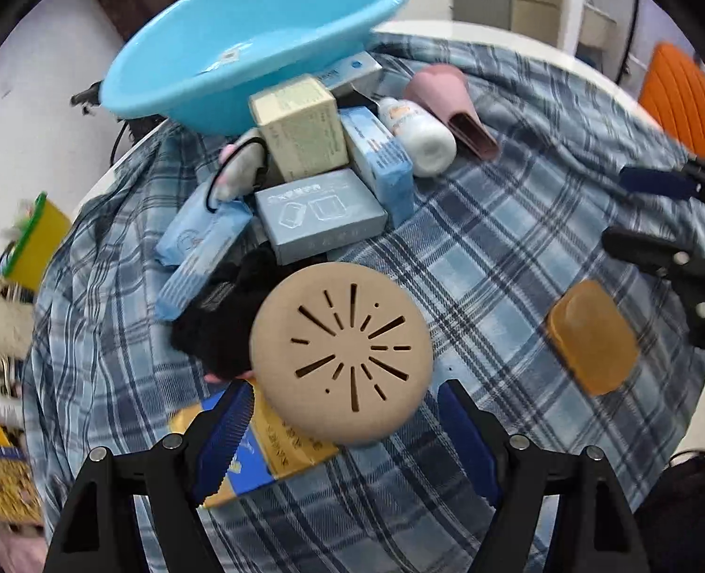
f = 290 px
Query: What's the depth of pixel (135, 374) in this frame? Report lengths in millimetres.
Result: roughly 149 mm
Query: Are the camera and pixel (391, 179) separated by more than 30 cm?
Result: no
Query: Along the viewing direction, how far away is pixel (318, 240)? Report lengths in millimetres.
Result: roughly 150 mm
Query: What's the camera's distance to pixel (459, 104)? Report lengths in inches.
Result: roughly 5.8 in
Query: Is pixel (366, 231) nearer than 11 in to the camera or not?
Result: yes
